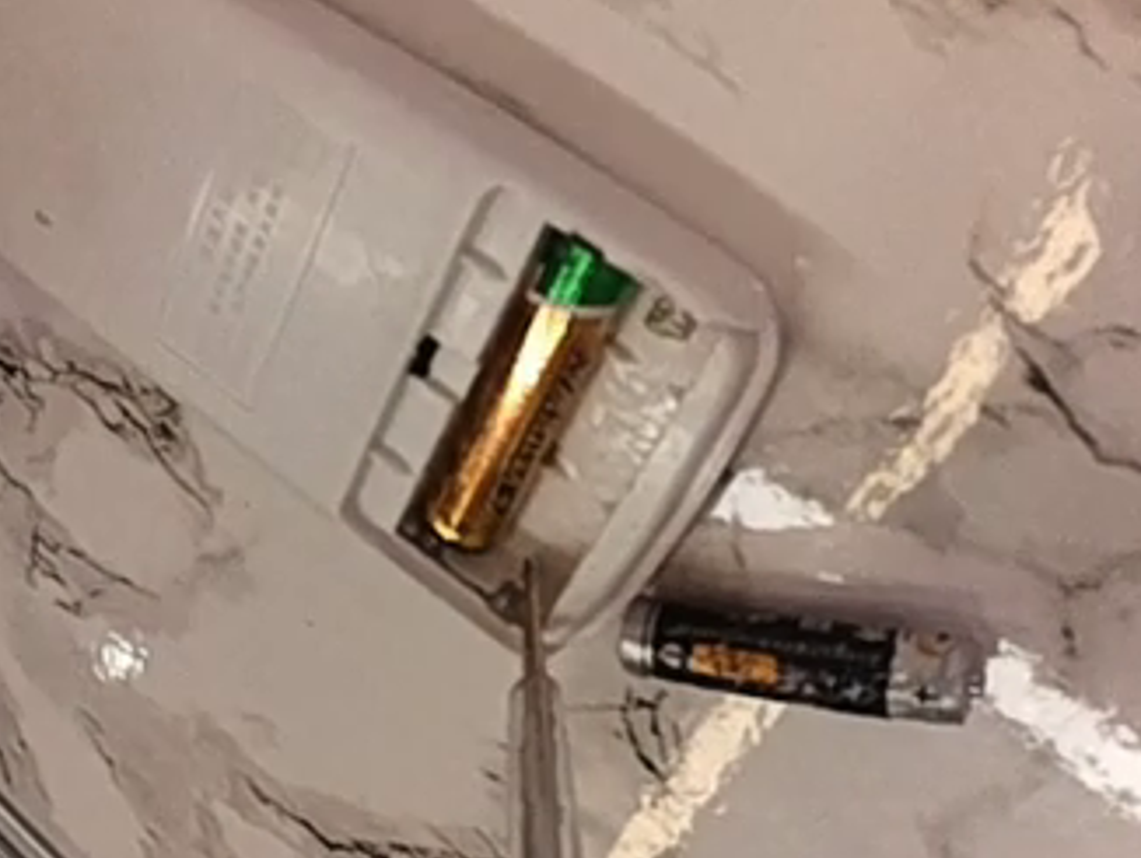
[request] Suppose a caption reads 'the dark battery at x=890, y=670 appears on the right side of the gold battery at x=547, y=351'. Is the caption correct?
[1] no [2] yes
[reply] [2] yes
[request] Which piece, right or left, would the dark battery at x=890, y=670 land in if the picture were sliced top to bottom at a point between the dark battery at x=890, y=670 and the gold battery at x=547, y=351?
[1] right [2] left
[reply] [1] right
